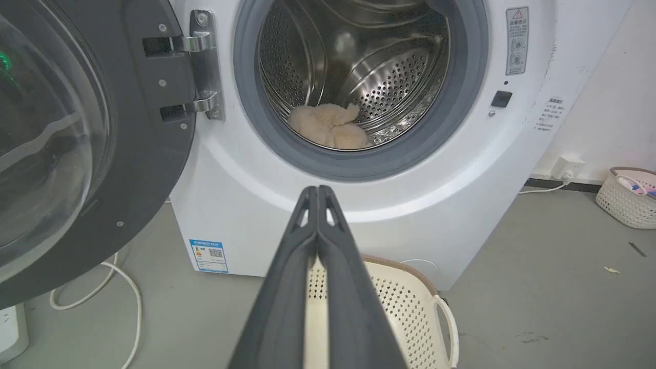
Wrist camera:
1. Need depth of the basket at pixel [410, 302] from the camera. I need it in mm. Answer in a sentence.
The basket at pixel [410, 302] is at a depth of 508mm.
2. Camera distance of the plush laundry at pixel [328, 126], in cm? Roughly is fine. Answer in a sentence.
The estimated depth of the plush laundry at pixel [328, 126] from the camera is 54cm.
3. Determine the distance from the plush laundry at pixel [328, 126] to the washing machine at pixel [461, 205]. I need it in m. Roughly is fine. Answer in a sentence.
The actual distance between the plush laundry at pixel [328, 126] and the washing machine at pixel [461, 205] is close to 0.30m.
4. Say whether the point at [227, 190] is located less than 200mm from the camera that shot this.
no
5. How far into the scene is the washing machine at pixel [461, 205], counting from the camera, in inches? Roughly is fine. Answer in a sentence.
The washing machine at pixel [461, 205] is at a depth of 17in.
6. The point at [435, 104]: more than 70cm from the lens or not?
no
